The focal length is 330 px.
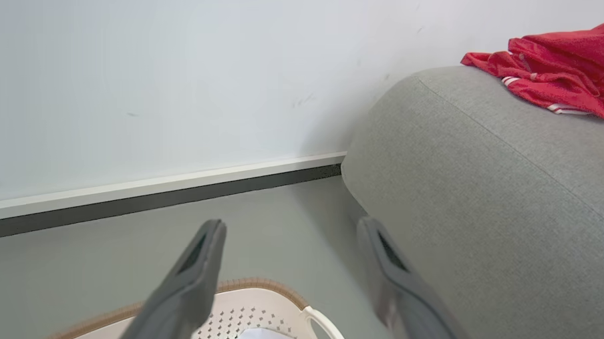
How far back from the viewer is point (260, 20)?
0.485 meters

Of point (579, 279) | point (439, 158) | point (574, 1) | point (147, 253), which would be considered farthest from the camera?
point (574, 1)

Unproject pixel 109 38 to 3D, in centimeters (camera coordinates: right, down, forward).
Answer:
(-23.4, -16.0, 39.5)

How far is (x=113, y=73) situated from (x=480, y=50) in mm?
778

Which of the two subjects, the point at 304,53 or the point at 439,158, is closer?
the point at 439,158

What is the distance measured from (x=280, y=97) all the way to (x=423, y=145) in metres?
0.257

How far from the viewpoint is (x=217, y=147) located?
587mm

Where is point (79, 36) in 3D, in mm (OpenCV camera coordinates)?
(-261, -157, 377)

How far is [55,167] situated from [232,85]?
291mm

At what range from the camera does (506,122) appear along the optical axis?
0.437 metres

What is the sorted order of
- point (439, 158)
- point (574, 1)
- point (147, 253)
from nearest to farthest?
point (439, 158) < point (147, 253) < point (574, 1)

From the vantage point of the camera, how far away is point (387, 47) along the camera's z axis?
647 mm

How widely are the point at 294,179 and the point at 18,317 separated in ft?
1.780

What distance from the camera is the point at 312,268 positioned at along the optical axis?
23.26 inches

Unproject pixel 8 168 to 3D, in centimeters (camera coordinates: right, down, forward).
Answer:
(-40.5, -0.3, 41.8)

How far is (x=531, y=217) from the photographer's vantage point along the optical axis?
0.375m

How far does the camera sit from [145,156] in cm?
52.1

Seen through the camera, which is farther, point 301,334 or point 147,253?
point 147,253

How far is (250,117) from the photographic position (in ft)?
1.915

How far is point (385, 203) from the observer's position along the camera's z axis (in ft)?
1.777

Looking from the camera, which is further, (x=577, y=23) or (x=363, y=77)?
(x=577, y=23)

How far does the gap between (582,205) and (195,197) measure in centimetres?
58.0

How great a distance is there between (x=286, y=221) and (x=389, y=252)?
58.3 cm
